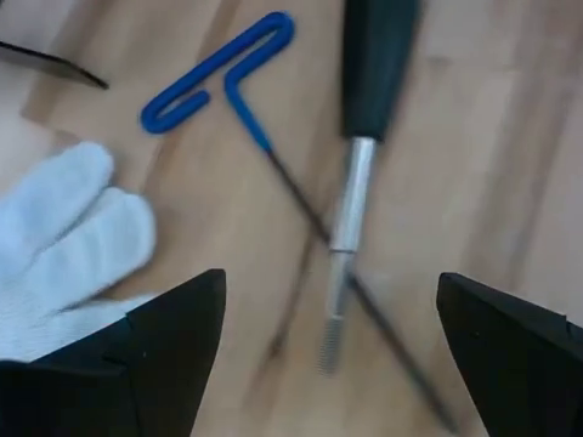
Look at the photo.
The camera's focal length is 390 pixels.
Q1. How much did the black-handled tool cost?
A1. Can't tell from the photo.

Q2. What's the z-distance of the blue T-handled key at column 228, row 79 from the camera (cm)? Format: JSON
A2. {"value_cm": 16.8}

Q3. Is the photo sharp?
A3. No, the photo is rather blurry and soft.

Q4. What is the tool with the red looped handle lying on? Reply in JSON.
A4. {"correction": "the looped handle is blue, not red", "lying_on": "a wooden surface"}

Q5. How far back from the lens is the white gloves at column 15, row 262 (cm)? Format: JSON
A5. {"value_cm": 16.7}

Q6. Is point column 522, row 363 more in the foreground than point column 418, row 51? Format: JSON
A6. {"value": true}

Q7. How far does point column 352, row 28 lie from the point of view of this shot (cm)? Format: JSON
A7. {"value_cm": 13.9}

